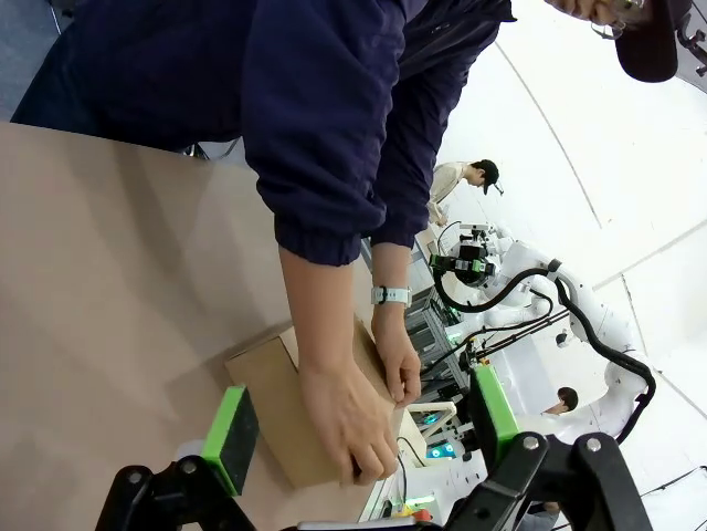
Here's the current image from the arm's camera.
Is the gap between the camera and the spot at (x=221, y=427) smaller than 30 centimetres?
Yes.
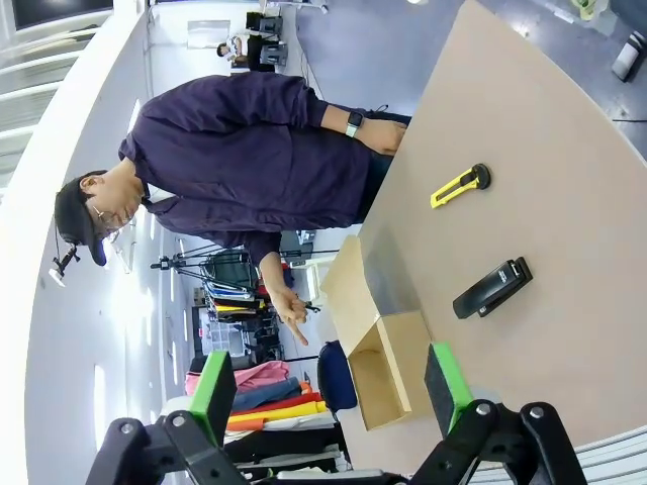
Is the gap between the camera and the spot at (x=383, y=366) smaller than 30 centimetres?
No.
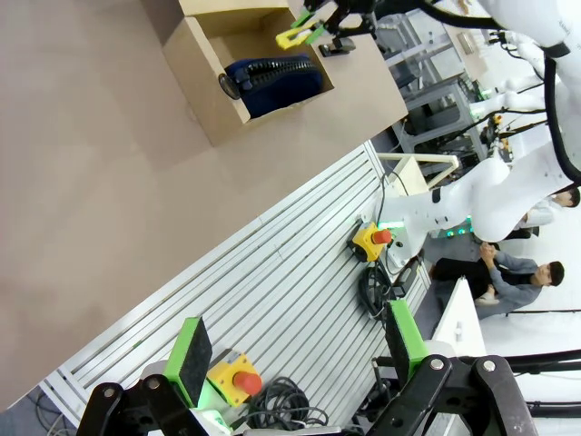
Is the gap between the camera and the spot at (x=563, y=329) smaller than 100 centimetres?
No.
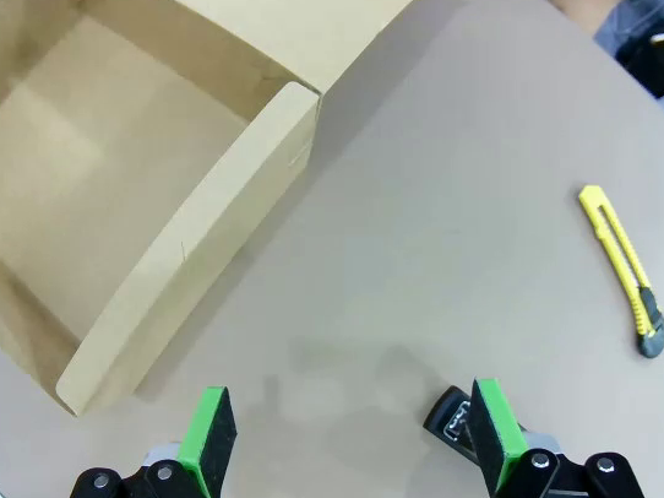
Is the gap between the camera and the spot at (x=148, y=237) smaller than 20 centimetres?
No.
